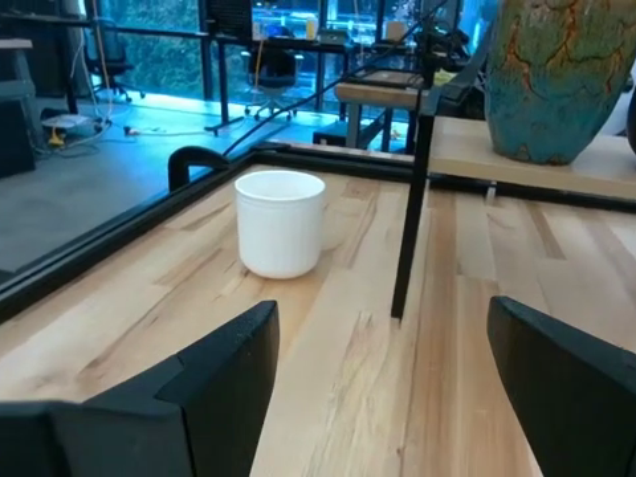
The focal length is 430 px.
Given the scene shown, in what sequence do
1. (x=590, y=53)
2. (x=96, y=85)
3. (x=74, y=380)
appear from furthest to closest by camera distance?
(x=96, y=85) → (x=74, y=380) → (x=590, y=53)

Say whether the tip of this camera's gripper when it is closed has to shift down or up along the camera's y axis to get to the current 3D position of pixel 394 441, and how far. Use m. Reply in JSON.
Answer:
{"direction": "down", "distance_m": 0.109}

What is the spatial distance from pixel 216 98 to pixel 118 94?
3.647ft

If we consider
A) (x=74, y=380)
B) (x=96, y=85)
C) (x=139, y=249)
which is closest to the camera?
(x=74, y=380)

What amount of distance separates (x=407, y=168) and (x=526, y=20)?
18.75 inches

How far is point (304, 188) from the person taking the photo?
44.9 centimetres

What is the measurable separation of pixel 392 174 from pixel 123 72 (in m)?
4.831

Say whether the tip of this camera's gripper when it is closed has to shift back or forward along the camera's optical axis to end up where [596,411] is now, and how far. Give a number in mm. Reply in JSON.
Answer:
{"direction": "back", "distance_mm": 44}

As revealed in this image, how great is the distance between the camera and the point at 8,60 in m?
3.186

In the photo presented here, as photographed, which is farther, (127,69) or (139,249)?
(127,69)

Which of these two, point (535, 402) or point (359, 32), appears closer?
point (535, 402)

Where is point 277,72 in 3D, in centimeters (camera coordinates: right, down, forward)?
(-41.0, -171.4, 445.8)

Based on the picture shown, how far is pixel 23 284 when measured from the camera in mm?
382

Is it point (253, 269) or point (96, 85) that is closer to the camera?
point (253, 269)

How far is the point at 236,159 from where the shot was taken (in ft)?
2.474

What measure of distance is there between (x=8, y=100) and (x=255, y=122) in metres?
2.233

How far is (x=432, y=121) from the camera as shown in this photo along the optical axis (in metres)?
0.307

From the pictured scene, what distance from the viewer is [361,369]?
32.5cm

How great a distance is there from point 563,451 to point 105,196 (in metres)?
3.100

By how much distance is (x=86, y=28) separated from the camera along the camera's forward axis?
4.029 m

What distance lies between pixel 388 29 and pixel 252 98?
72.01 inches

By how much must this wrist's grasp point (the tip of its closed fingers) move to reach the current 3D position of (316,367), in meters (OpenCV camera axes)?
(-0.018, 0.078, 0.217)

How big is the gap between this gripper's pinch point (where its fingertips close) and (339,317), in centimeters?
28.1

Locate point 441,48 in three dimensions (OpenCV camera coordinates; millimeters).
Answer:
(676, -1036, 2300)

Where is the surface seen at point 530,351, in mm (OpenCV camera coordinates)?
(43, 23, 83)

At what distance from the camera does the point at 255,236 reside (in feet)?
1.355

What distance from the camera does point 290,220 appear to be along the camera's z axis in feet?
1.309
